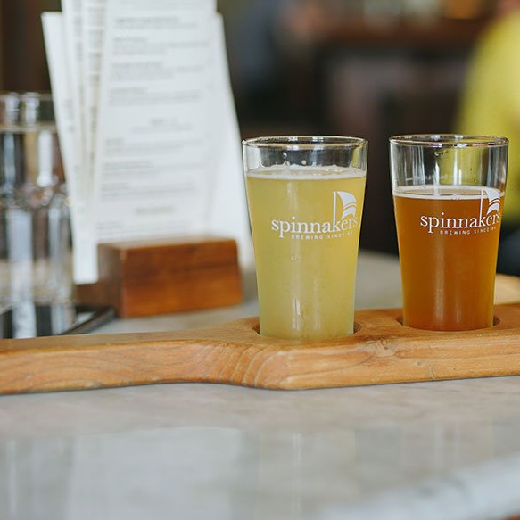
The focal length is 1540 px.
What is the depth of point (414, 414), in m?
0.736
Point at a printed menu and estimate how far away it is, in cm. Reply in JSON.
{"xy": [144, 98], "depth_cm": 95.5}
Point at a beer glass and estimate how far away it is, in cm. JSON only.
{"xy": [306, 231], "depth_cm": 78.8}
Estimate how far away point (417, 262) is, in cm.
80.8
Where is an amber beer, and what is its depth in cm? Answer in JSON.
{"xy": [449, 226], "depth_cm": 79.9}
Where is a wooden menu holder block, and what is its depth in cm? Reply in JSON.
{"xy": [165, 276], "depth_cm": 93.6}
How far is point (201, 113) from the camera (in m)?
0.987
